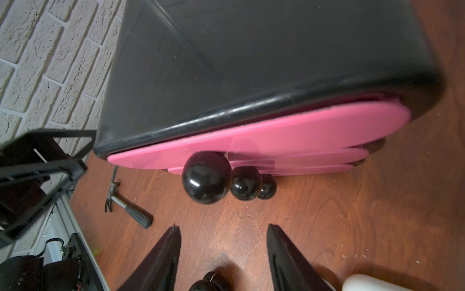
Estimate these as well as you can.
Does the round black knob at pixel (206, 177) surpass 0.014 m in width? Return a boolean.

true

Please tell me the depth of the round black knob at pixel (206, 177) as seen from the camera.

0.079 m

